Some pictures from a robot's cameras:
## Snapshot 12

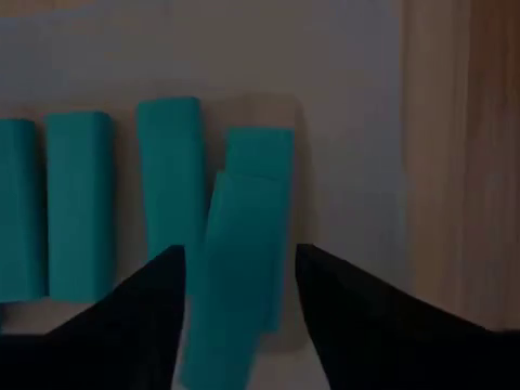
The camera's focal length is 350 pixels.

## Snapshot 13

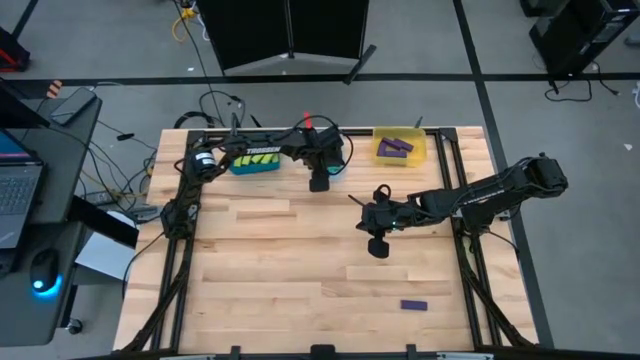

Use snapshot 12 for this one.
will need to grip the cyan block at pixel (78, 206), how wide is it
25mm.
